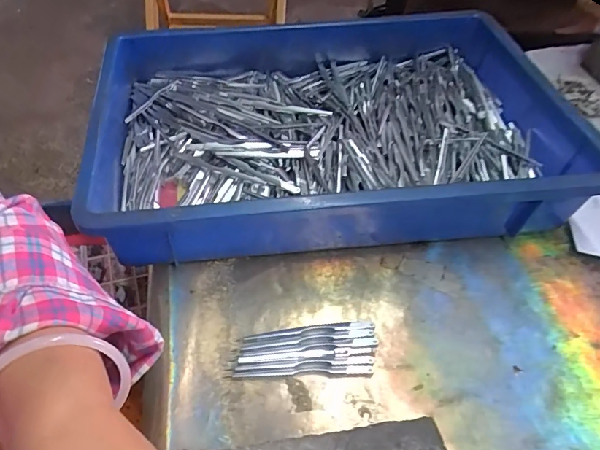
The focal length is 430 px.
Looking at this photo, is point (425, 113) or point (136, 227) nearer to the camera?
point (136, 227)

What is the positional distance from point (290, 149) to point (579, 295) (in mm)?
278

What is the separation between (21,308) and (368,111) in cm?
39.2

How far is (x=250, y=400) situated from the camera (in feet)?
0.99

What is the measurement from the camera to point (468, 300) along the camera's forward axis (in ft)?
1.22

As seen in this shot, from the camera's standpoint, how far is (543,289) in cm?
38.2

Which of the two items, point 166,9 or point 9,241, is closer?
point 9,241

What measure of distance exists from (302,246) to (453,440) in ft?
0.60

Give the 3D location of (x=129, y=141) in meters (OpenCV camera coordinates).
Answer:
(-0.178, -0.087, 0.434)

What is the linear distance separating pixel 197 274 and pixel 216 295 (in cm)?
2.7

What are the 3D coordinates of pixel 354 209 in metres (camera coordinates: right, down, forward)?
(0.039, -0.011, 0.339)

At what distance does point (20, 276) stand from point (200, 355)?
0.15 meters

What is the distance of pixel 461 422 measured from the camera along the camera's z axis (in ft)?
1.00

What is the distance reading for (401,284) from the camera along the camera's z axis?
37.8 centimetres

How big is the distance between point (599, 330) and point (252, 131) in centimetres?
34.4

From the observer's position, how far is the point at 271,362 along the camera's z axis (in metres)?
0.32

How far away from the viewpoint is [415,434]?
240mm

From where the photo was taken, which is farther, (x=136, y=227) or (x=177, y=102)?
(x=177, y=102)

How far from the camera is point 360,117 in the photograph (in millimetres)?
480

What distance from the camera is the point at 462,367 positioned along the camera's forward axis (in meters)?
0.33

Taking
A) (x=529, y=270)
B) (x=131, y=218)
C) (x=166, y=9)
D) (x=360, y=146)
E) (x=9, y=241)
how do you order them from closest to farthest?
(x=9, y=241) → (x=131, y=218) → (x=529, y=270) → (x=360, y=146) → (x=166, y=9)

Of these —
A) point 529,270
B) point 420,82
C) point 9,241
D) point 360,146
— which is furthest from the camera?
point 420,82

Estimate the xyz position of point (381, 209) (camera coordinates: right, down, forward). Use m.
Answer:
(0.061, -0.011, 0.346)
